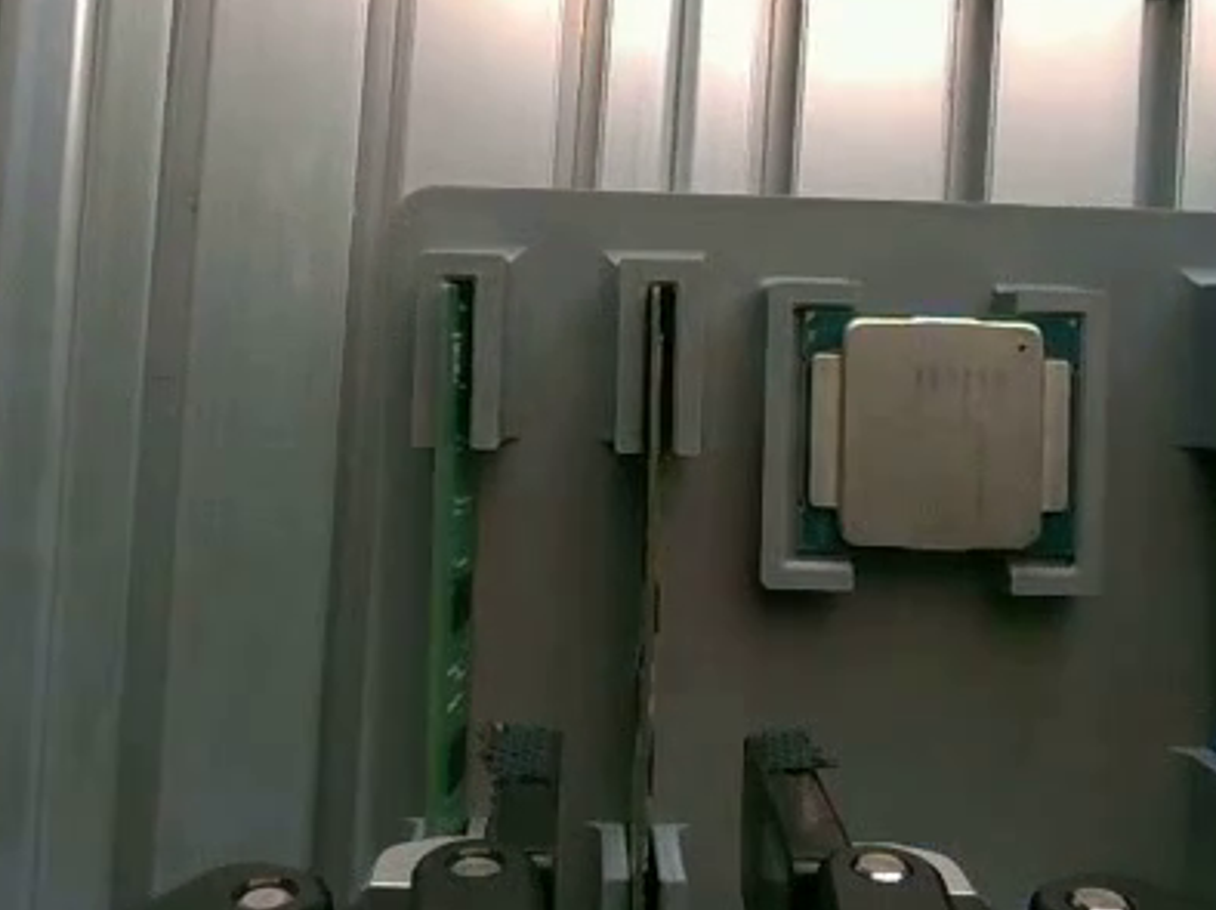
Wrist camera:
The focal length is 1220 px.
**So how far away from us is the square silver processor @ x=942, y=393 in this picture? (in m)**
~0.227 m

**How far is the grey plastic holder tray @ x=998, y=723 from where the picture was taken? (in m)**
~0.240 m

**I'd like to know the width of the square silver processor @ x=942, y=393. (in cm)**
~3.8 cm

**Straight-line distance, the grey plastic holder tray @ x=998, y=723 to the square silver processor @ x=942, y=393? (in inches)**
~2.7 in

